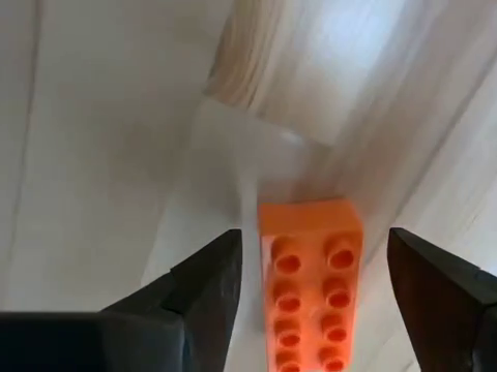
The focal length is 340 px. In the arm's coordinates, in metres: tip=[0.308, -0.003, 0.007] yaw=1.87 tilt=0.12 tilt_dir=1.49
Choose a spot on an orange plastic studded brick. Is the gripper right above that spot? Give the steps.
Orange plastic studded brick: pixel (311, 231)
Where the gripper would land: (311, 244)
Gap right in the image ≈ -0.002 m
Gap up in the image ≈ 0.008 m
Image right, in the arm's axes = (cos(yaw), sin(yaw)) = (cos(1.87), sin(1.87)) = (-0.295, 0.956)
Image up, in the arm's axes = (-sin(yaw), cos(yaw)) = (-0.956, -0.295)
Move = gap right × image right + gap up × image up = -0.002 × (-0.295, 0.956) + 0.008 × (-0.956, -0.295) = (-0.007, -0.004) m
Target = tip + move = (0.308, -0.003) + (-0.007, -0.004) = (0.301, -0.007) m
Distance to move = √((-0.007)² + (-0.004)²) = 0.008 m
Lined up (within 0.02 m)? 0.008 < 0.02, so yes
